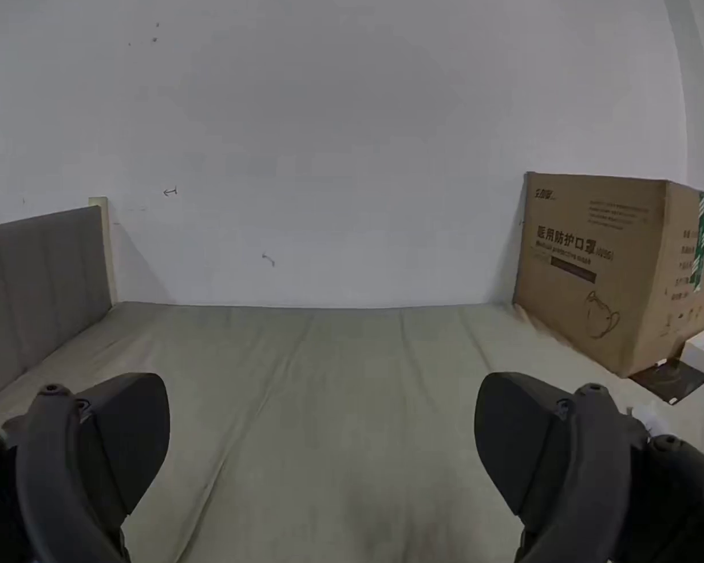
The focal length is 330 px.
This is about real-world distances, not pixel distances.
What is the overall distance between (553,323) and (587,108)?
2.919ft

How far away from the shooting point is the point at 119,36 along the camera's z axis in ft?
2.332

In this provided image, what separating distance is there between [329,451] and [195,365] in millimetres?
393

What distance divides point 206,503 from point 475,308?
3.336ft

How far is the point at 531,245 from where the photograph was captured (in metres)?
1.092

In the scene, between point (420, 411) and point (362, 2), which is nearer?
point (420, 411)

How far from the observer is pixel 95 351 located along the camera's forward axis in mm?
670

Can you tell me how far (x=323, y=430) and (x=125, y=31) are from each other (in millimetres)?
1357

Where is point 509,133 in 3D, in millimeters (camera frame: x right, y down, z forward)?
(576, -507, 1000)

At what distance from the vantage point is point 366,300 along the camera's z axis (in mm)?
1124

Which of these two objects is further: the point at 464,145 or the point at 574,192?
the point at 464,145

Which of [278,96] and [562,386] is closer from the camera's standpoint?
[562,386]

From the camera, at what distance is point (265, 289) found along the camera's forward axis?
1070 mm

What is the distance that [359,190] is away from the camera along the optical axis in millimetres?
1005

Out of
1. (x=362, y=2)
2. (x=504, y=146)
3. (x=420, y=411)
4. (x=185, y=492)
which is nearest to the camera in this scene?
(x=185, y=492)

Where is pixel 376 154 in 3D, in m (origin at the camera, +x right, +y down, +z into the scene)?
(0.084, -0.398, 0.974)

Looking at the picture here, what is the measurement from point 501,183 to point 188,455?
1.185m

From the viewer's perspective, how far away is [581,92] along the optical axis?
97.4 centimetres

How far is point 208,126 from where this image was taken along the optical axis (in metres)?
0.879

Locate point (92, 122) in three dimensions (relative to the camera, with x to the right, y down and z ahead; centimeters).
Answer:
(-91.5, -53.2, 80.0)

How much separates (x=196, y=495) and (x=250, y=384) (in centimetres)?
30.1

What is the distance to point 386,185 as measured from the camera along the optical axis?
1010 millimetres

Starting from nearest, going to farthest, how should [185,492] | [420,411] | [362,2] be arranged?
[185,492], [420,411], [362,2]
